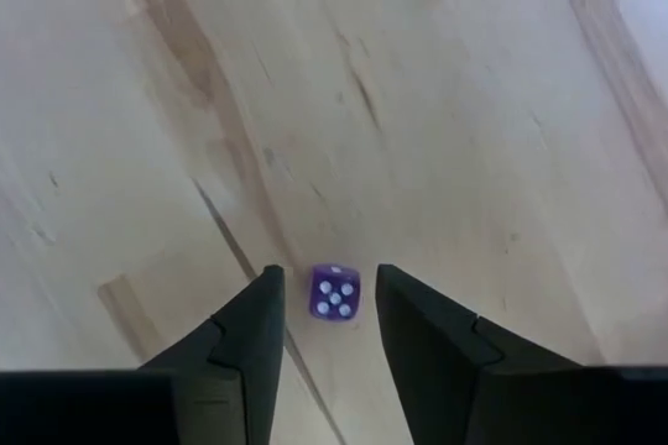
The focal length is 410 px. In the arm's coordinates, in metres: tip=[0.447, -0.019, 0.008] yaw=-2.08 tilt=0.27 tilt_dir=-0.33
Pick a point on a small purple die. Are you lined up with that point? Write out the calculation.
Small purple die: at (333, 293)
Going straight down, the gripper lands at: (338, 281)
Gap right in the picture ≈ -0.002 m
Gap up in the picture ≈ -0.003 m
Picture right, in the arm's axes = (cos(yaw), sin(yaw)) = (cos(-2.08), sin(-2.08)) = (-0.487, -0.873)
Picture up, in the arm's axes = (-sin(yaw), cos(yaw)) = (0.873, -0.487)
Move = gap right × picture right + gap up × picture up = -0.002 × (-0.487, -0.873) + (-0.003) × (0.873, -0.487) = (-0.002, 0.003) m
Target = tip + move = (0.447, -0.019) + (-0.002, 0.003) = (0.445, -0.016) m
Length of the move = √((-0.002)² + 0.003²) = 0.004 m
Lined up (within 0.02 m)? 0.004 < 0.02, so yes
